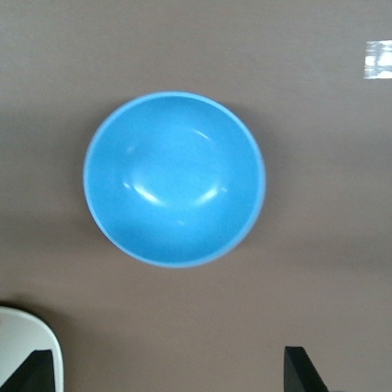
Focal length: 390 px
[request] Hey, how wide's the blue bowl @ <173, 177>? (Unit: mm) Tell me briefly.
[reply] Just about 136 mm.
